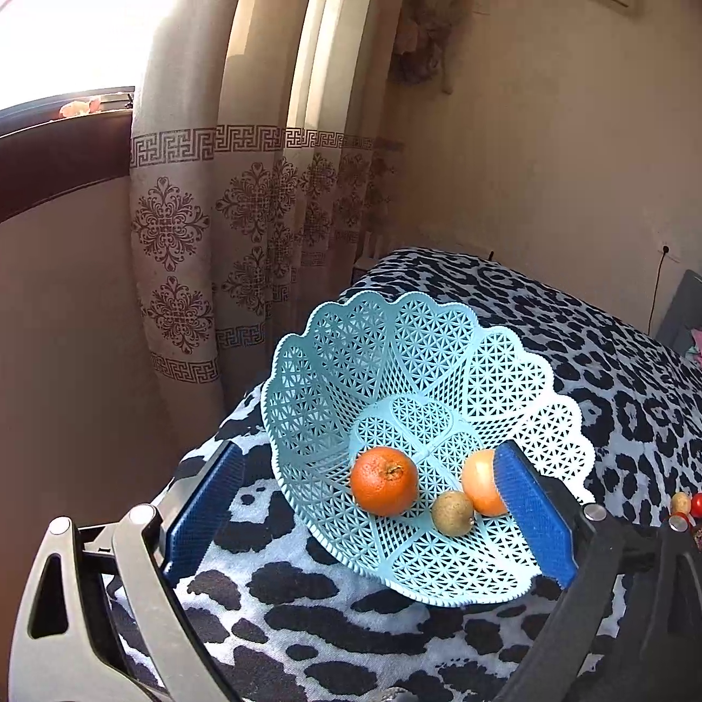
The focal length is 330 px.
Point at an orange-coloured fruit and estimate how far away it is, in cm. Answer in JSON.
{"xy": [382, 473], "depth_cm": 16.8}
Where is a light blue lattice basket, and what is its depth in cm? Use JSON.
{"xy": [409, 373], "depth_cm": 26.3}
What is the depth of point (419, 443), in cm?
22.4
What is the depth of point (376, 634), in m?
0.118
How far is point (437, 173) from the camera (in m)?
1.451
